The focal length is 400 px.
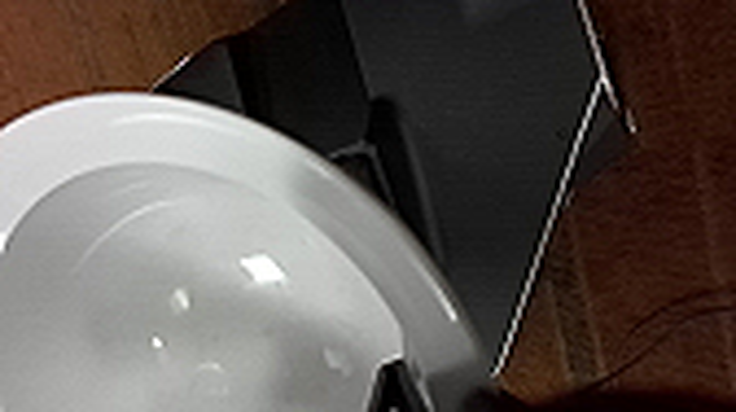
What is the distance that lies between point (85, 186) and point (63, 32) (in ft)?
4.540

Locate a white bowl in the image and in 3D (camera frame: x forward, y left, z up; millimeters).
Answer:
[194, 273], at (157, 68, -27)

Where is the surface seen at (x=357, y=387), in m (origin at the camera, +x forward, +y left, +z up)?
(0.150, 0.004, -0.069)

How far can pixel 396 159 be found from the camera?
441mm

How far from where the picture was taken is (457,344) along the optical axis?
0.101 m

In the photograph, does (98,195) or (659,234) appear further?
(659,234)

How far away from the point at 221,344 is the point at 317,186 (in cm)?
9.1

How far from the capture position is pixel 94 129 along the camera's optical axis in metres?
0.121

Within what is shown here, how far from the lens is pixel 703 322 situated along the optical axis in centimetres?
59.9

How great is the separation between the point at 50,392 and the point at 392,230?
146 mm

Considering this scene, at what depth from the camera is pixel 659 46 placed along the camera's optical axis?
0.556 m

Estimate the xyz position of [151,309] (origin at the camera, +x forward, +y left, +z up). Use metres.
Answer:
(0.157, 0.086, -0.041)

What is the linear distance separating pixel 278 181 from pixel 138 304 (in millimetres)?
90

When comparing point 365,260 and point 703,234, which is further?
point 703,234

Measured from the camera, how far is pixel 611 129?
1.216 feet

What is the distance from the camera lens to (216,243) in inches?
6.04

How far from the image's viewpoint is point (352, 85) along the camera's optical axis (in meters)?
0.488
